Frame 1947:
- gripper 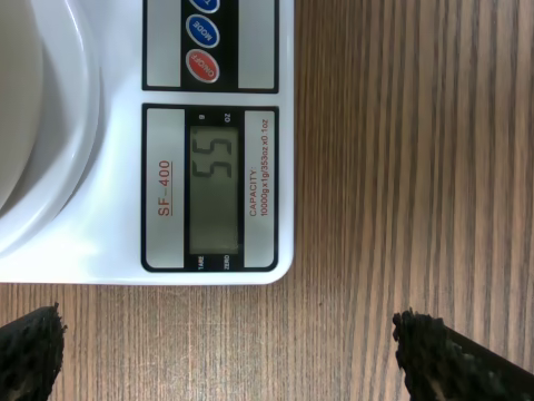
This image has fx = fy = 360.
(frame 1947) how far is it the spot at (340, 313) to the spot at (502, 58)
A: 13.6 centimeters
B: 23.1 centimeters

A

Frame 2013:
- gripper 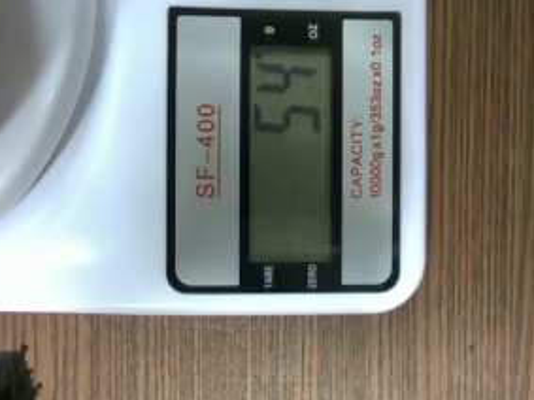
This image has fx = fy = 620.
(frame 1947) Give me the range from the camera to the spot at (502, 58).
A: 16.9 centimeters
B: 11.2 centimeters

A

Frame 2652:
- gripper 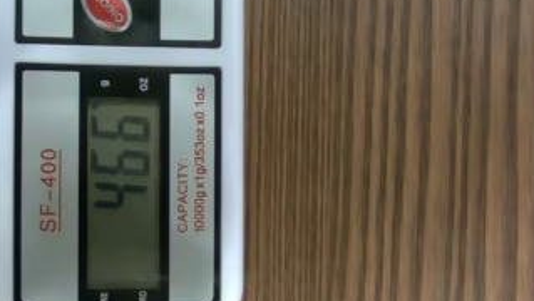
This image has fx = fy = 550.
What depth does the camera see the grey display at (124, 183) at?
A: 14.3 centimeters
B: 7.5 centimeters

A

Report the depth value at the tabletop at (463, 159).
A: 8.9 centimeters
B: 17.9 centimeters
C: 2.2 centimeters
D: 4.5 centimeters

B

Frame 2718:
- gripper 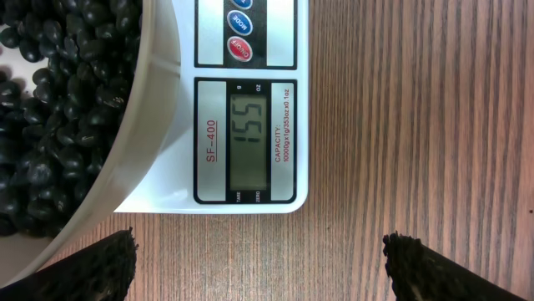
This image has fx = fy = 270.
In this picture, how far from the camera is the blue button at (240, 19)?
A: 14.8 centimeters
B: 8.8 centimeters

A

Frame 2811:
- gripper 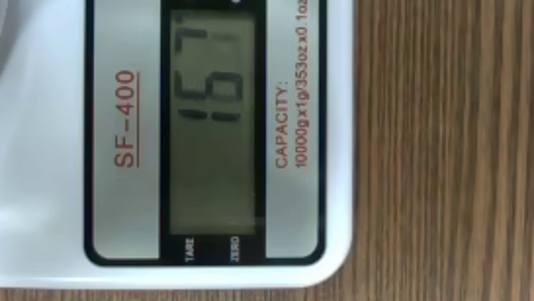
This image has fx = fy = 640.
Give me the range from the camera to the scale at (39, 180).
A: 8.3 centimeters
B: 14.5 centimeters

B

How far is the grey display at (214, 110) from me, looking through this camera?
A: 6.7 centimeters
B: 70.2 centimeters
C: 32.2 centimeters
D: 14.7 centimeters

D

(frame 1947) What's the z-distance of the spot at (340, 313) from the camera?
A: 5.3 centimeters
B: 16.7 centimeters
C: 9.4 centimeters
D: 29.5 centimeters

B

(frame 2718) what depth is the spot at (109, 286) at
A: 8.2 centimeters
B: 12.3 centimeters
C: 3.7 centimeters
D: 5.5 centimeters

A

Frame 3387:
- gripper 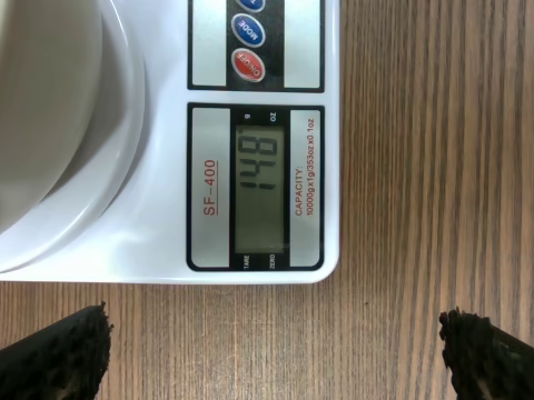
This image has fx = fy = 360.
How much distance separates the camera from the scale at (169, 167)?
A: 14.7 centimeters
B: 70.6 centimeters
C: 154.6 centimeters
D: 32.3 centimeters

A

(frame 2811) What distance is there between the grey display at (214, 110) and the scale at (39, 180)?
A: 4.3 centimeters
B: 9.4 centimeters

A

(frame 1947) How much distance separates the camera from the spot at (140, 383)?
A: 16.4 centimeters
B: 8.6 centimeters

A

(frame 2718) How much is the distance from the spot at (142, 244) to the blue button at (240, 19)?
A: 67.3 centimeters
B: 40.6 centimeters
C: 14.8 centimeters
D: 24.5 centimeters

C

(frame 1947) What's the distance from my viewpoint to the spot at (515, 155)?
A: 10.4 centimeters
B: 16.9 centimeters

B

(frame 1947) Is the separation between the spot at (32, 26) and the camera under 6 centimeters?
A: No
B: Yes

A

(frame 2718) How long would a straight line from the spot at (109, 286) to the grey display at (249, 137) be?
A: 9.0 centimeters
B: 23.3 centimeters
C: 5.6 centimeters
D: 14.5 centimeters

A

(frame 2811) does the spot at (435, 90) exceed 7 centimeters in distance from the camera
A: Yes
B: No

A

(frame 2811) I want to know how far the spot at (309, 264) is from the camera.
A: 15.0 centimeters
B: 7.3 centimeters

A

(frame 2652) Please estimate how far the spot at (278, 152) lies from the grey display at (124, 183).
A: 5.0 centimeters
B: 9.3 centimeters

A

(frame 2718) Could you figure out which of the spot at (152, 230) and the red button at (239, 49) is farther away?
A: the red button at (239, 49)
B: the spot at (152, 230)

B

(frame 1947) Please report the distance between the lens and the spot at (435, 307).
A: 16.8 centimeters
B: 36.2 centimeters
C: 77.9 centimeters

A

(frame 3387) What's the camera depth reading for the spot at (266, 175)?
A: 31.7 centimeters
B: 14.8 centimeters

B

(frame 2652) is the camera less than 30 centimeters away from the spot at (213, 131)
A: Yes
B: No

A

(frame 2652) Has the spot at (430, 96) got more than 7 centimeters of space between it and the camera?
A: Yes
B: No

A

